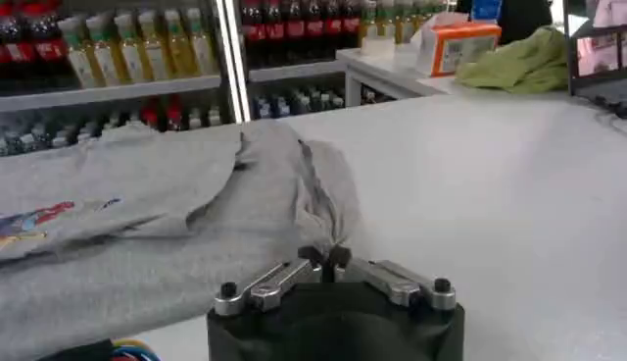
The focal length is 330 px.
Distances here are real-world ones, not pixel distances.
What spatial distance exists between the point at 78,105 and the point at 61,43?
0.645ft

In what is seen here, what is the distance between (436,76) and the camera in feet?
2.37

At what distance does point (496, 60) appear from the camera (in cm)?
58.8

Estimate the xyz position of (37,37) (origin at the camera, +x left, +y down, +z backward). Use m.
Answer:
(0.815, -0.433, -0.937)

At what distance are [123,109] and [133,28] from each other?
0.27 m

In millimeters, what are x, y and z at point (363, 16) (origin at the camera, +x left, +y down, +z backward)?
(-166, -604, -1147)

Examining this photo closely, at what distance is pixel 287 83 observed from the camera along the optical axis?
1.22 m

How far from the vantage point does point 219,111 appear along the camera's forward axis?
1.21 m

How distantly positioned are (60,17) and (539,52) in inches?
49.11

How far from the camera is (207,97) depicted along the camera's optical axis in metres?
1.18

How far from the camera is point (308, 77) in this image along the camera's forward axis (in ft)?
4.04

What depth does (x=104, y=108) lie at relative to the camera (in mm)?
1090

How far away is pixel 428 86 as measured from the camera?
673mm

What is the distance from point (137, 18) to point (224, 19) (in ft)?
0.94

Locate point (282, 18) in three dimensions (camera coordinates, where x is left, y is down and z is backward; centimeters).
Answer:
(12.0, -58.0, -111.3)

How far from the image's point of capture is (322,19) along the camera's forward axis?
1.15m
